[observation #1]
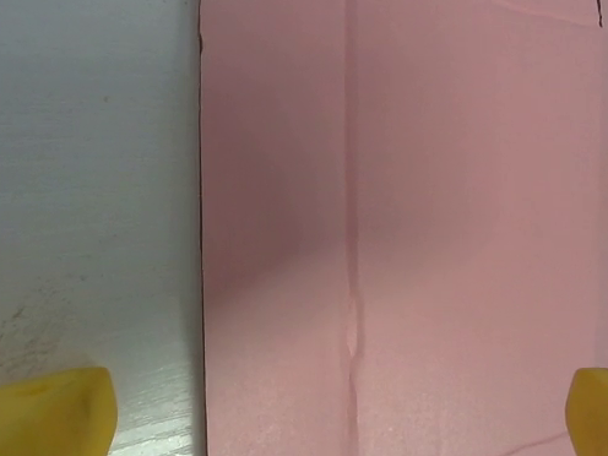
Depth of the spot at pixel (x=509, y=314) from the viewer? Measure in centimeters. 16.2cm
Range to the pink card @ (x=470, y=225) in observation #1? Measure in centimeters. 14.8cm
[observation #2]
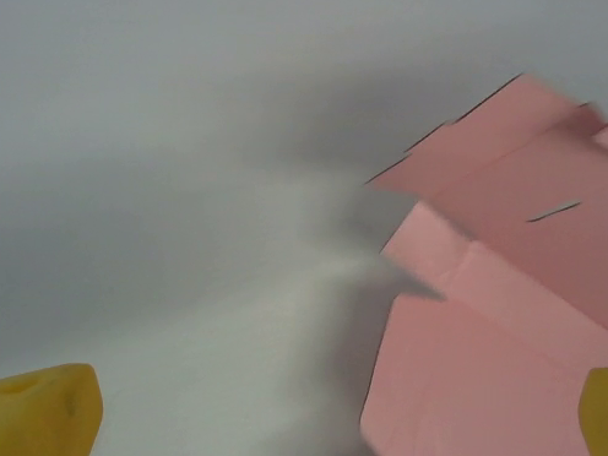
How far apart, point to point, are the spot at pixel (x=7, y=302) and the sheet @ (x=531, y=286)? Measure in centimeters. 29.9cm
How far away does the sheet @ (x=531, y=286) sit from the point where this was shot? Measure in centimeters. 30.7cm
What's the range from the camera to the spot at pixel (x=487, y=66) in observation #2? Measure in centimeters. 42.2cm
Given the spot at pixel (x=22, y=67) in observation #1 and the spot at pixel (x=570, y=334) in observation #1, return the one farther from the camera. The spot at pixel (x=570, y=334) in observation #1
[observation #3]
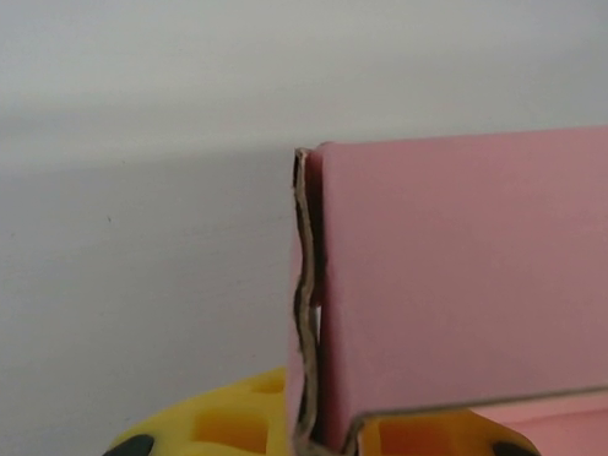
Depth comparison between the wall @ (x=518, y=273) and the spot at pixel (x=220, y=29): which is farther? The spot at pixel (x=220, y=29)
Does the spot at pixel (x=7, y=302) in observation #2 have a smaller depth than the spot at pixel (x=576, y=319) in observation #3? No
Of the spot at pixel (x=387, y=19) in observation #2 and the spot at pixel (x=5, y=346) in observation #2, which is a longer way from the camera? The spot at pixel (x=387, y=19) in observation #2
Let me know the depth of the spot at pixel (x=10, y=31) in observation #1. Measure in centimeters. 8.2cm
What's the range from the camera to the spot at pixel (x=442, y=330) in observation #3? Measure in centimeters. 6.7cm
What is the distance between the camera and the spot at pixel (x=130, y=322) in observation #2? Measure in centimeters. 25.3cm
